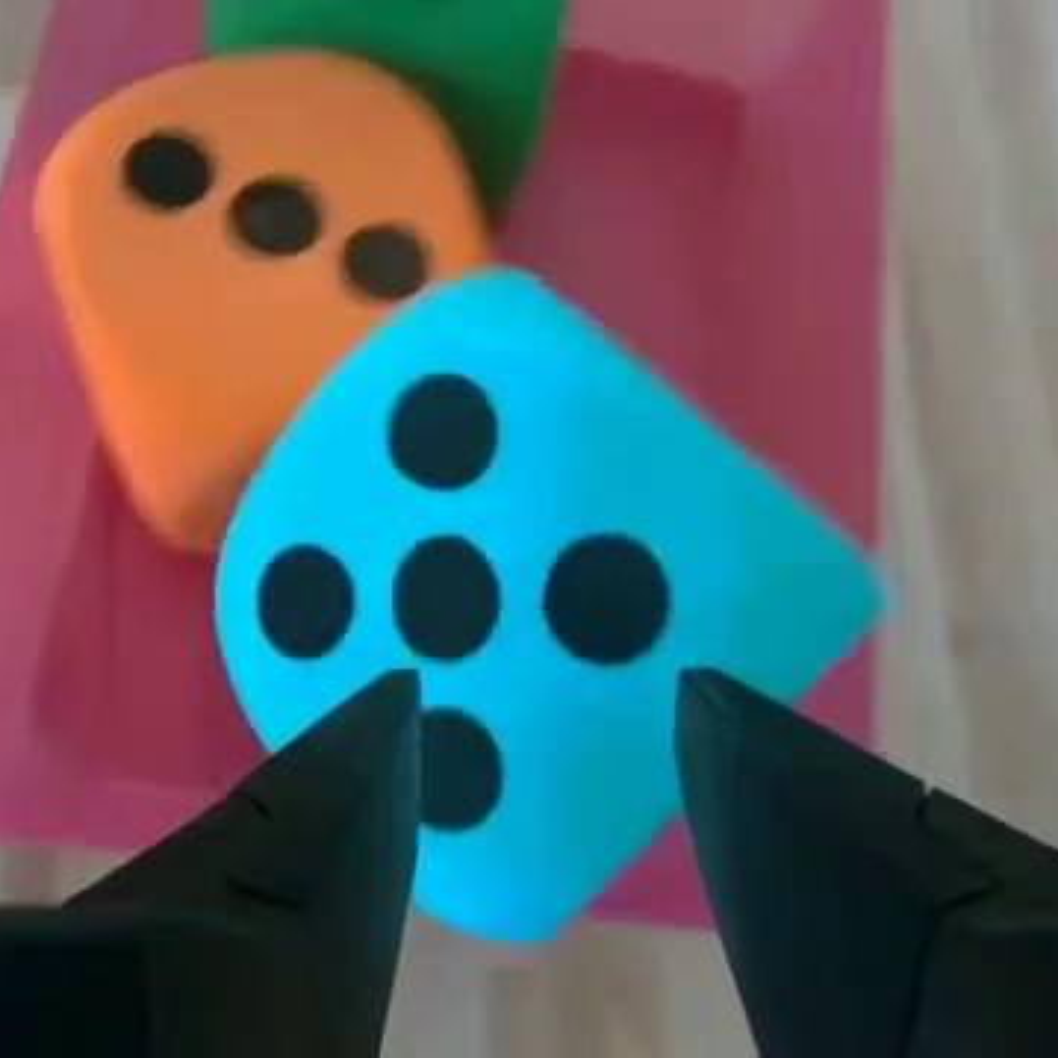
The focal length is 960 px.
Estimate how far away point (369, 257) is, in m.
0.174
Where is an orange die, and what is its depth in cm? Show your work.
Location: (257, 193)
Edge pixels: (89, 393), (391, 78)
Span in pixels = √((391 - 89)² + (393 - 78)²) = 436 px
Actual span ≈ 8.3 cm
Distance = focal length · actual span / span in pixels = 960 · 8.3 / 436 = 18.3 cm
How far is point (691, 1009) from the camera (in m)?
0.229
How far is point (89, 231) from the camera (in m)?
0.170
